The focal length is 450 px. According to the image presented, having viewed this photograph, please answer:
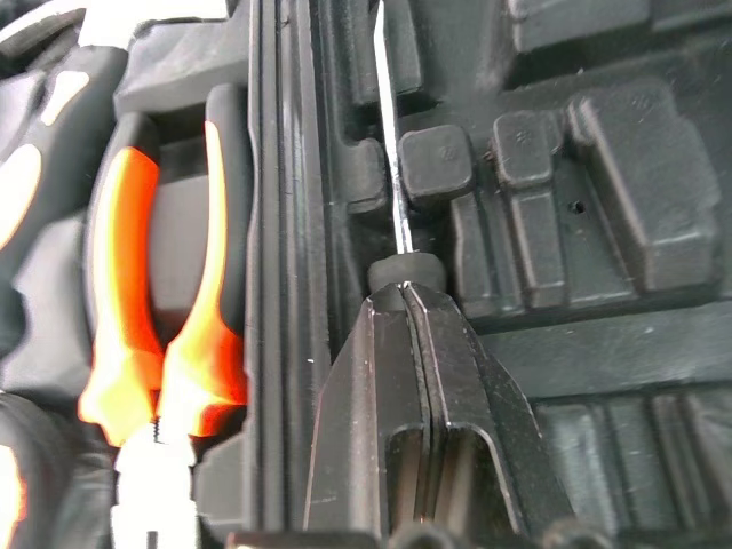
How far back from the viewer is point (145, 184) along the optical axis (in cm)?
13.7

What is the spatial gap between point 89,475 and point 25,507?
0.050ft

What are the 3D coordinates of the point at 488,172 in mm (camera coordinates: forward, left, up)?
(110, -30, 25)

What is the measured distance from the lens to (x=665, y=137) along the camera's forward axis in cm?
9.6

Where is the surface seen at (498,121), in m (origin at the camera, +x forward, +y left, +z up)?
(0.106, -0.031, 0.036)

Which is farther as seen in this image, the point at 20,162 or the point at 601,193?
the point at 20,162

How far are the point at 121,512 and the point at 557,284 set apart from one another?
0.11m

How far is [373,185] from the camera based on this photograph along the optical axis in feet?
0.37

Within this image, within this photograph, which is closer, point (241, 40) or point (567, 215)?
point (567, 215)

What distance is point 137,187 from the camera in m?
0.14

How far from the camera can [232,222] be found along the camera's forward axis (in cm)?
11.5

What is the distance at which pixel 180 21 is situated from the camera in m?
0.16

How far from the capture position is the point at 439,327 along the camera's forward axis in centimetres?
7.7

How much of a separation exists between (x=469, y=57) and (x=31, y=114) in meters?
0.15

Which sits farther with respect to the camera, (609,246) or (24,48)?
(24,48)

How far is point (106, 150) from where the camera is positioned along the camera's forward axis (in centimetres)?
14.8

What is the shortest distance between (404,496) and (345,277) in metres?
0.05

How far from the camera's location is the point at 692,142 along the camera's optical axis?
0.09 metres

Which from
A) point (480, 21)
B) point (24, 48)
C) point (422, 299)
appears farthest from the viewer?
point (24, 48)

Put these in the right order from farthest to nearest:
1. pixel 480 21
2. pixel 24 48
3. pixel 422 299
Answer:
pixel 24 48 → pixel 480 21 → pixel 422 299

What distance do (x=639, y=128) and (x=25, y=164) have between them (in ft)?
0.56

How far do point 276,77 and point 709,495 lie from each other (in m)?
0.14

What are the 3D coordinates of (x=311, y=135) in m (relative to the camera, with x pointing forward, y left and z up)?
(0.115, 0.014, 0.036)
